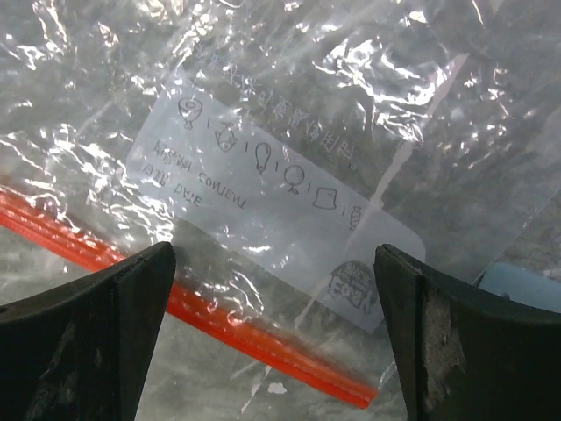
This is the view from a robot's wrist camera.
<question>Is the spot at (417, 360) nearer the camera than the spot at (276, 267), or is it the reverse?</question>
<answer>The spot at (417, 360).</answer>
<question>how far is the spot at (14, 345) from the spot at (417, 360) in real life</question>
<answer>~10 cm.</answer>
<question>The spot at (372, 53) further away than the spot at (430, 339)? Yes or no?</question>
<answer>Yes.</answer>
<question>Could you figure out which of the spot at (197, 264) and the spot at (67, 379) is farther away?</question>
<answer>The spot at (197, 264).</answer>
<question>Work out how far the spot at (14, 345) is from the camera's viewpoint.</question>
<answer>~6 cm.</answer>
<question>Next, the distance between the spot at (430, 339) and the spot at (372, 53).</question>
<answer>~11 cm.</answer>
<question>How far would I have to move to get from the spot at (197, 264) to the spot at (276, 267) in a straight line?</question>
<answer>~4 cm.</answer>
